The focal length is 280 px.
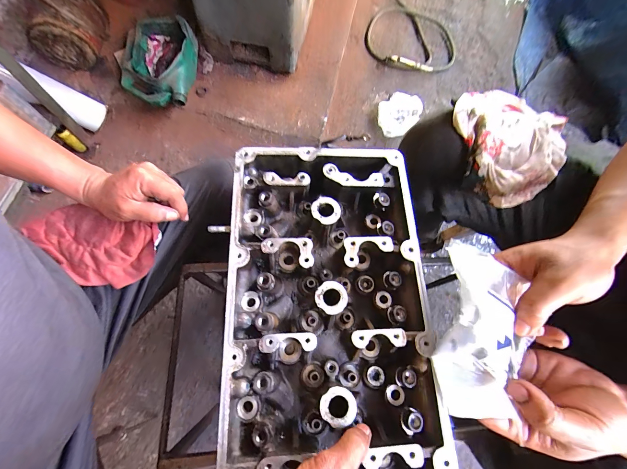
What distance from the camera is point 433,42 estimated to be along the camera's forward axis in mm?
1335

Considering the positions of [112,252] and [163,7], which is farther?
[163,7]

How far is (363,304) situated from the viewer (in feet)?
1.176

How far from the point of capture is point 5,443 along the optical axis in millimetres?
212

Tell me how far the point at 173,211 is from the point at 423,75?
4.202ft

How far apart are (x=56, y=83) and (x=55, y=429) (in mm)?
1026

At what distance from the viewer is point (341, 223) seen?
1.272 ft

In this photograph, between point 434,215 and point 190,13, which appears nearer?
point 434,215

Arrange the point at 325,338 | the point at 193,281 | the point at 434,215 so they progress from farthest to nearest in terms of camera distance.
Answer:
1. the point at 193,281
2. the point at 434,215
3. the point at 325,338

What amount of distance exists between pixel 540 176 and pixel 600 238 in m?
0.158

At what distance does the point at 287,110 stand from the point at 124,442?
1079 mm

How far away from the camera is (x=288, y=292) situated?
1.177 feet

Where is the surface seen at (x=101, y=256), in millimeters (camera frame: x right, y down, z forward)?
(-276, 29, 371)

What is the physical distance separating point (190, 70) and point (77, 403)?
977 millimetres

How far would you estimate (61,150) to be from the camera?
35.9 cm

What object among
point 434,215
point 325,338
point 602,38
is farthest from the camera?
point 602,38

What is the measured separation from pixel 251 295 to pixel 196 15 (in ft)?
3.307

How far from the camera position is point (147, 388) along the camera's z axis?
2.391 feet

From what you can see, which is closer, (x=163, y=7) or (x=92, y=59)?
(x=92, y=59)

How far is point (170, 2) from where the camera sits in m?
1.106

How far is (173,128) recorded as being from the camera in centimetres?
100.8

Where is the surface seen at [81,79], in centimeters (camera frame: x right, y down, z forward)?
(-80.3, -53.6, 98.3)

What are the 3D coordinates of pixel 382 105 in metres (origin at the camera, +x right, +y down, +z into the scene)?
(0.276, -0.517, 1.133)
